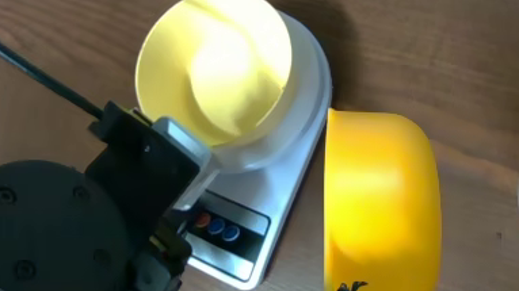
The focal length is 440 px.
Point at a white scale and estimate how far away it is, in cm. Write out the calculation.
Position in the image: (247, 199)
Endpoints: (214, 276), (315, 41)
Size in pixels = √((315 − 214)² + (276 − 41)²) = 256 px
Physical size ≈ 20.3 cm
Distance from the camera = focal length × physical size / size in pixels = 440 × 20.3 / 256 = 34.9 cm
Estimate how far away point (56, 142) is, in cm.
43.2
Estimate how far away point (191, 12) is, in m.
0.329
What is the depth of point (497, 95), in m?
0.339
